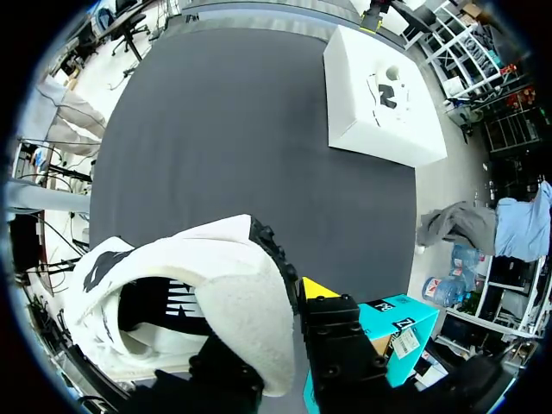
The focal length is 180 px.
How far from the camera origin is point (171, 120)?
0.337 m

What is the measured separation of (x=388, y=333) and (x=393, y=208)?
32.2 cm

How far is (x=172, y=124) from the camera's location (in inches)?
13.27

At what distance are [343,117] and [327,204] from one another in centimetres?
19.4

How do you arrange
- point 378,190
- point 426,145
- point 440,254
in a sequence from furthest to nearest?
point 440,254 > point 378,190 > point 426,145

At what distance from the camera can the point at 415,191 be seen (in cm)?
46.1

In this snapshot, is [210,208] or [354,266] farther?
[354,266]

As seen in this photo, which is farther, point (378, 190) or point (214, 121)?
point (378, 190)

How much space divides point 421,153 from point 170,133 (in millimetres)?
612

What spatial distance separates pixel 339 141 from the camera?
36.6cm

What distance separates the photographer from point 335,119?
0.365 m

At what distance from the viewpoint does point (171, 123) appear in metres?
0.337

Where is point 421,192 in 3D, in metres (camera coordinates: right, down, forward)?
(1.202, -0.177, 1.325)

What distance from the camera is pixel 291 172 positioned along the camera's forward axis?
0.388 m

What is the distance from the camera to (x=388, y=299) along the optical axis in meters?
0.414

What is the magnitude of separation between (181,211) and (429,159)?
0.626 m

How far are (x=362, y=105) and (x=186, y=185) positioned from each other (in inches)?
15.32

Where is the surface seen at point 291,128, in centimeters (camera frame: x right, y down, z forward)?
(0.5, -19.6, 39.2)

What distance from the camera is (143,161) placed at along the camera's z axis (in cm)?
32.1

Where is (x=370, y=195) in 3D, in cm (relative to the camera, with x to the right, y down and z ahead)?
(20.5, -4.3, 42.4)

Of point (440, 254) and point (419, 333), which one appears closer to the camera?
point (419, 333)

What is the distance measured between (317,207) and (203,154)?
279 millimetres

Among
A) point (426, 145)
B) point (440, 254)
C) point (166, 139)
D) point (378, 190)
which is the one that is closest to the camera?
point (426, 145)
